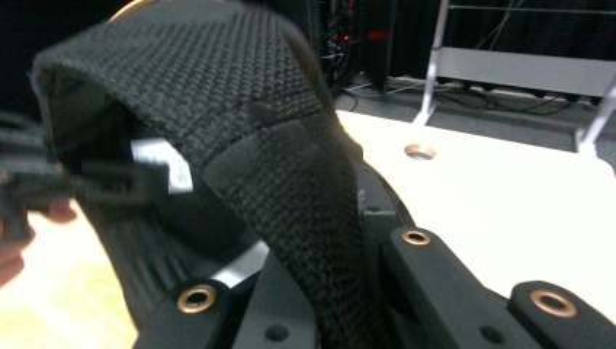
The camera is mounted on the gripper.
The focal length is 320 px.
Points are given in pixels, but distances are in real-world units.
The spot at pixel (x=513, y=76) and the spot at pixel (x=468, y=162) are 133.2 cm apart.
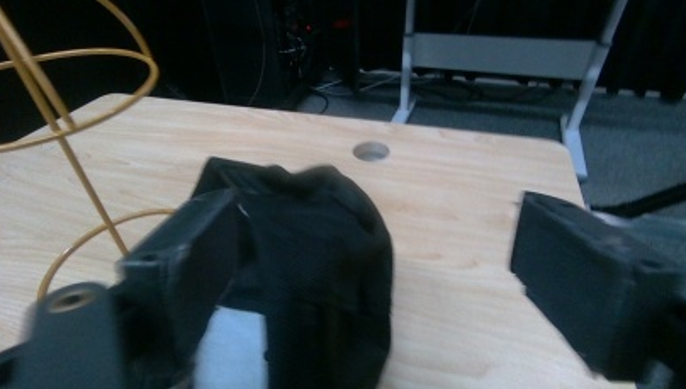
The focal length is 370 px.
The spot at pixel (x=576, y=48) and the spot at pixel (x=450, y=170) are 139.4 cm apart.
